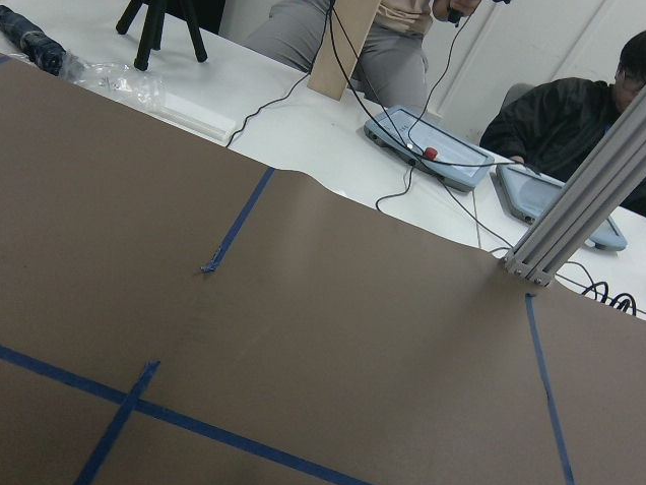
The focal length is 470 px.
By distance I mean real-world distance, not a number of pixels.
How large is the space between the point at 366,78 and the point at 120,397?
3.999 feet

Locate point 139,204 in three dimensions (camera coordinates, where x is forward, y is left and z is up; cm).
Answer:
(53.2, 20.6, 4.2)

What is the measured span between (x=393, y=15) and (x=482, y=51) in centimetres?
110.9

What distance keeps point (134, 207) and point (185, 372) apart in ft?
0.706

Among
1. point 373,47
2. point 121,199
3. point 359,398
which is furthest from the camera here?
point 373,47

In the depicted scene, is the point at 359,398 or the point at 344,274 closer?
the point at 359,398

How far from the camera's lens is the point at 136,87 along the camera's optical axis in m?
0.875

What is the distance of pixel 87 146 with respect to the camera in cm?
57.5

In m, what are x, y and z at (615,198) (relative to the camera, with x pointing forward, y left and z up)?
(0.585, -0.362, 0.054)

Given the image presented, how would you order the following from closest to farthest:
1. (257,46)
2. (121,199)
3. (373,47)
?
(121,199) → (257,46) → (373,47)

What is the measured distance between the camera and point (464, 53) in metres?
2.392

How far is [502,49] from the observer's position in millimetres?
2361

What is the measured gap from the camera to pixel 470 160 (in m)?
1.140

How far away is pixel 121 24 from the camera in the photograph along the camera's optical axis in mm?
1071

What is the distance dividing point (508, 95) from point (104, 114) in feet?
4.903

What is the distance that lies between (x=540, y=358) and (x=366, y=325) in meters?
0.229

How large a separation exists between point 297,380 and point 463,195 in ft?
2.451

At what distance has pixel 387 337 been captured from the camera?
20.02 inches

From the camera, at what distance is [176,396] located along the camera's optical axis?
1.250 feet

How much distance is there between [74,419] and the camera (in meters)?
0.342

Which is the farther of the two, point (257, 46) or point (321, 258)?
point (257, 46)

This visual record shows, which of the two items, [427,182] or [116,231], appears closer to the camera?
[116,231]

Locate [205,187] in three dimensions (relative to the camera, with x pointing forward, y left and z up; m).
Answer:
(0.594, 0.147, 0.069)
